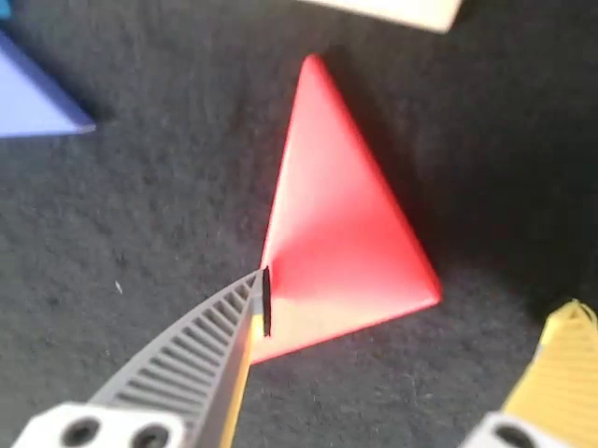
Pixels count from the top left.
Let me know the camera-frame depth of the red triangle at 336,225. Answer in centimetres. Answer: Estimated at 11.6cm.
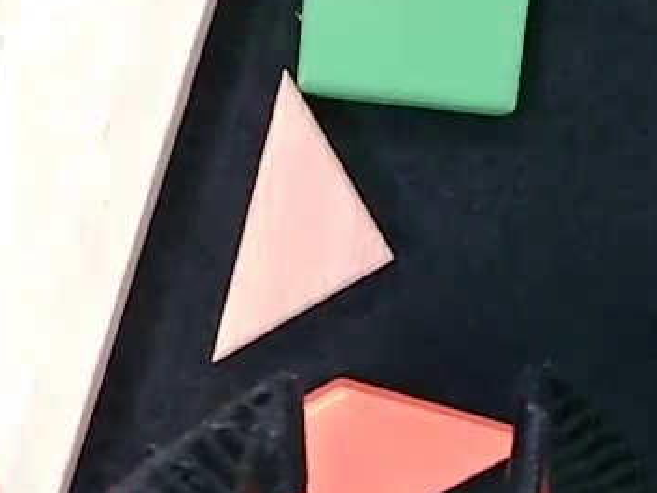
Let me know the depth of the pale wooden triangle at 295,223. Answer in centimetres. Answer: Estimated at 14.0cm.
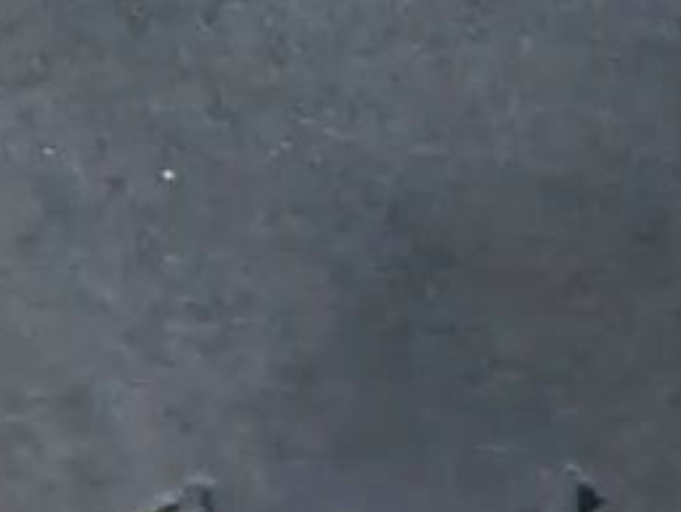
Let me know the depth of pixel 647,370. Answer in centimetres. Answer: Estimated at 16.6cm.
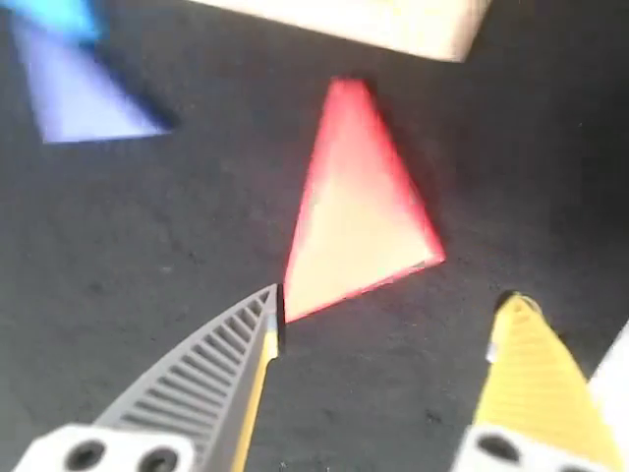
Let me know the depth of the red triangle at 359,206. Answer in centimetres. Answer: Estimated at 16.4cm.
